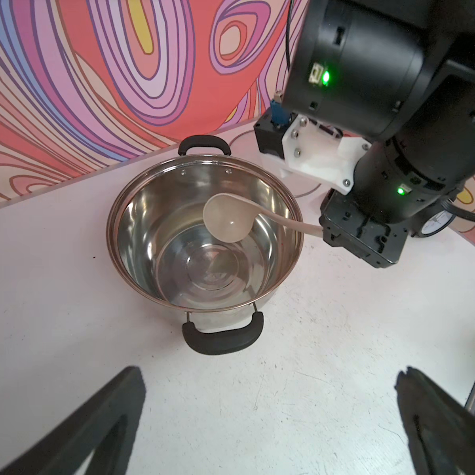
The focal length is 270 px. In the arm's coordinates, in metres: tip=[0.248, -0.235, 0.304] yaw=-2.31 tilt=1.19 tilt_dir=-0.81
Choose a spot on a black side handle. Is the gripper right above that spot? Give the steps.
Black side handle: at (226, 342)
Spot straight below the gripper: (231, 451)
Error right in the picture ≈ -0.018 m
Error up in the picture ≈ 0.074 m
Picture right, in the arm's axes = (cos(yaw), sin(yaw)) = (cos(-2.31), sin(-2.31)) = (-0.674, -0.739)
Picture up, in the arm's axes = (-sin(yaw), cos(yaw)) = (0.739, -0.674)
Move = error right · picture right + error up · picture up = -0.018 · (-0.674, -0.739) + 0.074 · (0.739, -0.674) = (0.067, -0.037) m
New position = tip + move = (0.248, -0.235) + (0.067, -0.037) = (0.315, -0.272) m
Distance to move = √(0.067² + (-0.037)²) = 0.077 m
Lined up (within 0.02 m)? 0.077 ≥ 0.02, so no
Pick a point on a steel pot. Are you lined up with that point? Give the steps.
Steel pot: at (210, 279)
Spot straight below the gripper: (231, 451)
Error right in the picture ≈ -0.054 m
Error up in the picture ≈ 0.211 m
Picture right, in the arm's axes = (cos(yaw), sin(yaw)) = (cos(-2.31), sin(-2.31)) = (-0.674, -0.739)
Picture up, in the arm's axes = (-sin(yaw), cos(yaw)) = (0.739, -0.674)
Move = error right · picture right + error up · picture up = -0.054 · (-0.674, -0.739) + 0.211 · (0.739, -0.674) = (0.192, -0.102) m
New position = tip + move = (0.248, -0.235) + (0.192, -0.102) = (0.440, -0.337) m
Distance to move = √(0.192² + (-0.102)²) = 0.217 m
Lined up (within 0.02 m)? 0.217 ≥ 0.02, so no
